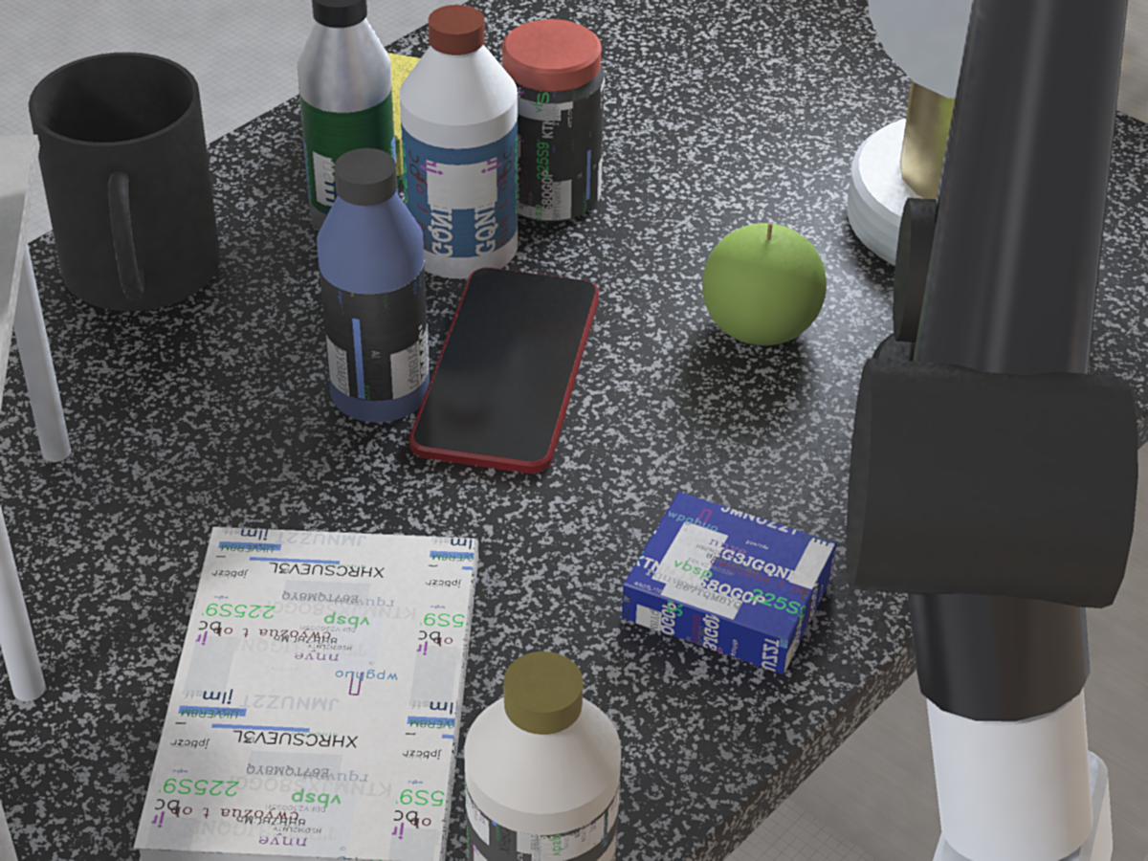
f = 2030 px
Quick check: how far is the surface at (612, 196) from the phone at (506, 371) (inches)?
Approx. 7.1 in.
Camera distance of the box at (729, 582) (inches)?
Approx. 37.5 in.
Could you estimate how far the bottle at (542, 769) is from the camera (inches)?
Approx. 30.2 in.
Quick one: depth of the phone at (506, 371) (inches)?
Approx. 42.8 in.
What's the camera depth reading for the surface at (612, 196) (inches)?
Approx. 47.9 in.
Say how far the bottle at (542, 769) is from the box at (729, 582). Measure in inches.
Approx. 8.4 in.
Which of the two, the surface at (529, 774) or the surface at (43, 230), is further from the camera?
The surface at (43, 230).
